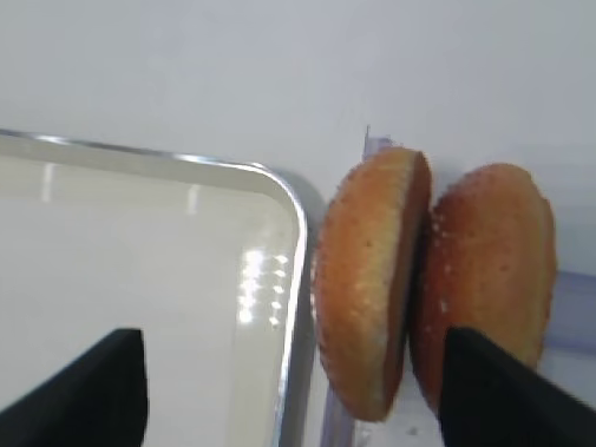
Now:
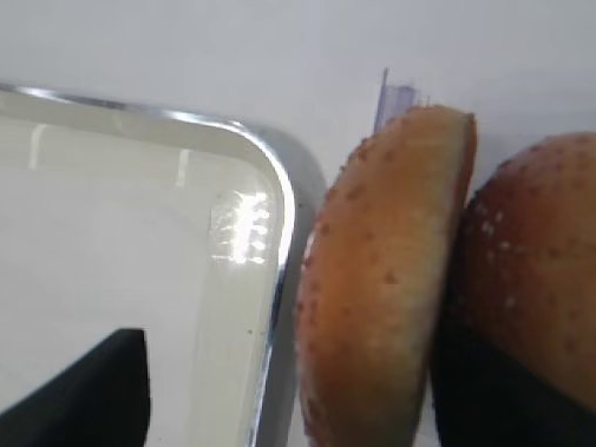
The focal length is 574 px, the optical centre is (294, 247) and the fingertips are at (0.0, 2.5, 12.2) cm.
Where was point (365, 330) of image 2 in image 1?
[354, 275]
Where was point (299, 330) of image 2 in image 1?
[315, 286]
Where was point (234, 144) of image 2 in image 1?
[258, 182]
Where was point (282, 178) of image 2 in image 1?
[297, 206]
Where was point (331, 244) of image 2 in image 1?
[332, 230]
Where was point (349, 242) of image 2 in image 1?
[343, 227]
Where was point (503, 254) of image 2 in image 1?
[443, 239]
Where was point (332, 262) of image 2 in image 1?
[333, 240]
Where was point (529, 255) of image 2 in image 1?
[457, 238]
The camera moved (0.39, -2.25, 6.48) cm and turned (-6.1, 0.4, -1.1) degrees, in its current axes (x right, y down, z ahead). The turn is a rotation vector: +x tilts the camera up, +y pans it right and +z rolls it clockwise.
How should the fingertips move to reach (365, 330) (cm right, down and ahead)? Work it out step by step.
Same point in image 1: (354, 275)
Lens distortion: small
Without the rotation = (354, 275) rotated by (6.1, -0.4, 1.1) degrees = (350, 215)
Disparity in y = 215 − 330 = -115 px
Pixels from centre = 215 − 247 = -32 px
Depth = (focal length × move down − pixels from centre × move ahead) / disparity = (574 × (-2.25) − (-32) × 6.48) / (-115) = (-1291.5 − (-207.36)) / (-115) = -1084.14 / (-115) = 9.4 cm
Right of the camera = (x − centre x) × depth / focal length = (365 − 294) × 9.4 / 574 = 1.2 cm
Down from the camera = (y − centre y) × depth / focal length = (330 − 247) × 9.4 / 574 = 1.4 cm
Offset = (right, down, depth) − fingertips = (1.2, 1.4, 9.4) − (0.0, 2.5, 12.2) = (1.2, -1.1, -2.8) cm
Between the fingers? no
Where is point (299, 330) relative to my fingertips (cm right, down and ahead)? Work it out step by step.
Same point in image 1: (315, 286)
Lens distortion: small
Without the rotation = (315, 286) rotated by (6.1, -0.4, 1.1) degrees = (311, 225)
Disparity in y = 225 − 330 = -105 px
Pixels from centre = 225 − 247 = -22 px
Depth = (focal length × move down − pixels from centre × move ahead) / disparity = (574 × (-2.25) − (-22) × 6.48) / (-105) = (-1291.5 − (-142.56)) / (-105) = -1148.94 / (-105) = 10.9 cm
Right of the camera = (x − centre x) × depth / focal length = (299 − 294) × 10.9 / 574 = 0.1 cm
Down from the camera = (y − centre y) × depth / focal length = (330 − 247) × 10.9 / 574 = 1.6 cm
Offset = (right, down, depth) − fingertips = (0.1, 1.6, 10.9) − (0.0, 2.5, 12.2) = (0.1, -0.9, -1.3) cm
Between the fingers? maybe
